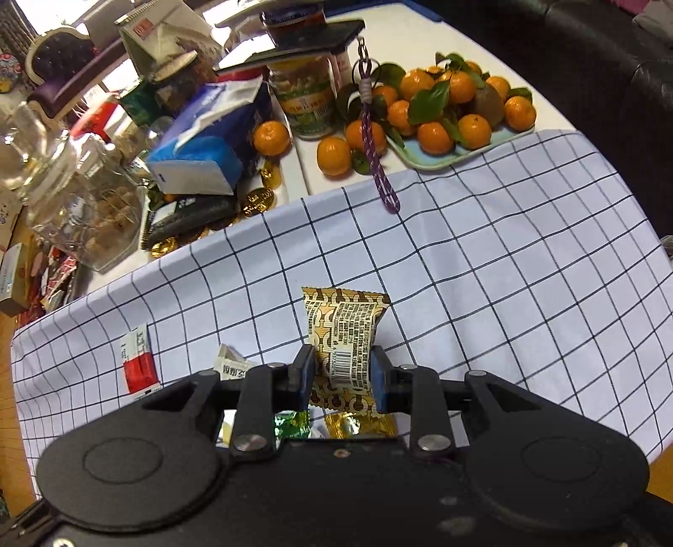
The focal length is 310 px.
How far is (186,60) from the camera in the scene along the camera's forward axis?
1.067 ft

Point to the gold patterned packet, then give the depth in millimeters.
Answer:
(343,337), 140 millimeters

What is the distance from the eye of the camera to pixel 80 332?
0.29m

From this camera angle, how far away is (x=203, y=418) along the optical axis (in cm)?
6.8

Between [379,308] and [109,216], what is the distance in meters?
0.36

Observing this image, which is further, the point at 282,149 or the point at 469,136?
the point at 282,149

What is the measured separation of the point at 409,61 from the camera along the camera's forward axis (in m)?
0.41

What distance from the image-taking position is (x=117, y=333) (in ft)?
0.98

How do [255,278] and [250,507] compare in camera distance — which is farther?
[255,278]

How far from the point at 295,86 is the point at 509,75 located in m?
0.34

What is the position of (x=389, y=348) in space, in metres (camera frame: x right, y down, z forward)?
(0.036, 0.057, 0.247)

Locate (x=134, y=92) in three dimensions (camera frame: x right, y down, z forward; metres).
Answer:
(-0.300, -0.264, 0.316)

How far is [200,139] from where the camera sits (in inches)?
11.01

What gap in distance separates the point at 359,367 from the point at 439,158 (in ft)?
0.85

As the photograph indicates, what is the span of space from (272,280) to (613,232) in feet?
1.18

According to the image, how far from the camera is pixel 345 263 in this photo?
286mm

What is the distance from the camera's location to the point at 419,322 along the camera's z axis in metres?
0.25

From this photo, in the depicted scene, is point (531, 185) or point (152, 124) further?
point (152, 124)
